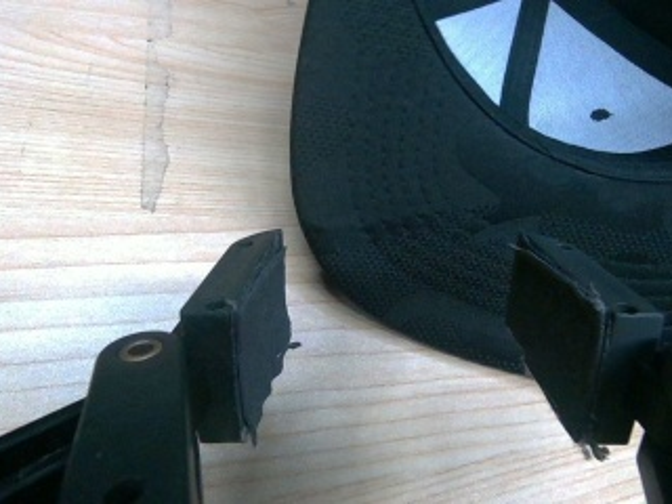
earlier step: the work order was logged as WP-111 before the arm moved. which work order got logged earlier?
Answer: the work order logged earlier was WP-111.
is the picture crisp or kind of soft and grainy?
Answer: a bit soft and grainy
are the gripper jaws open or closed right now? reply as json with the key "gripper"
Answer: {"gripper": "open"}
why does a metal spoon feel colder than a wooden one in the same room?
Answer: metal conducts heat away from your hand faster than wood does.
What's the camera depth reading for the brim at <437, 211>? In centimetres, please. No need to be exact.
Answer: About 16 cm.
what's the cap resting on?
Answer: a light wood-grain surface
